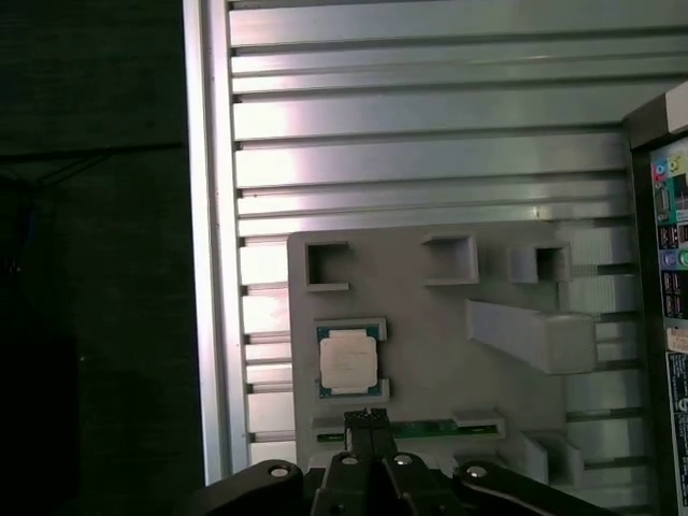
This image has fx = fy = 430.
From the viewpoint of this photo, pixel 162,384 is 1.172 m away.
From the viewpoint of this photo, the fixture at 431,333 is 0.343 m away.
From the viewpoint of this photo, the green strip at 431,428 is 0.326 m away.
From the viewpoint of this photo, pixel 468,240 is 0.311 m away.
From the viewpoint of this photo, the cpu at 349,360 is 0.326 m away.
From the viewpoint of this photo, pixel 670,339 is 0.328 m away.
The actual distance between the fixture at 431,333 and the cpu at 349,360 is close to 0.070 m.
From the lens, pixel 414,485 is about 0.098 m away.
